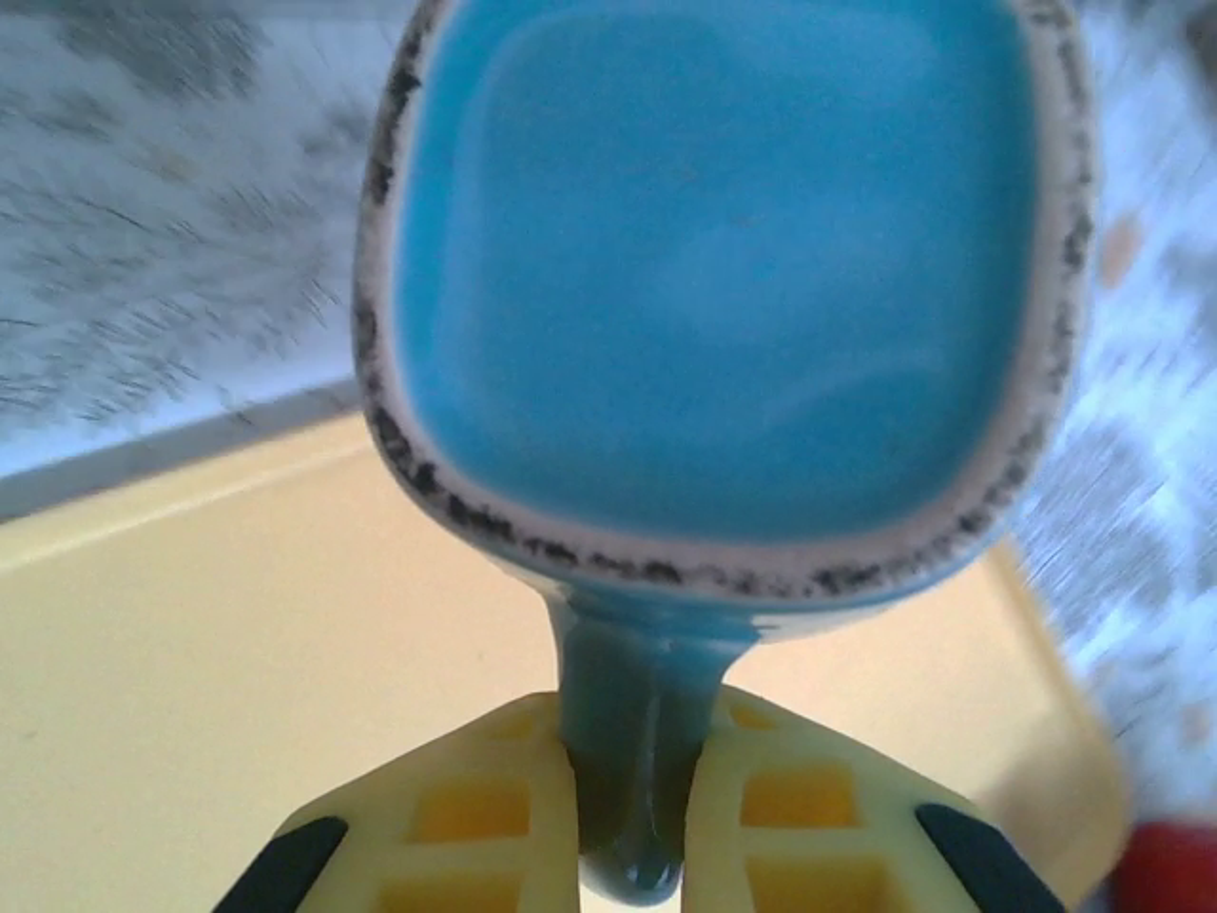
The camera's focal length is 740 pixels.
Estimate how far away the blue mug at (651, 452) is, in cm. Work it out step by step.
Real size: about 5.0 cm
Opposite edges: (381, 452), (1039, 452)
Apparent size = 1039 - 381 = 658 px
Distance = focal length * real size / apparent size = 740 * 5.0 / 658 = 5.6 cm
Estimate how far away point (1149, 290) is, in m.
0.443
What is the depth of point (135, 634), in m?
0.194
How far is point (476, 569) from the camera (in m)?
0.234
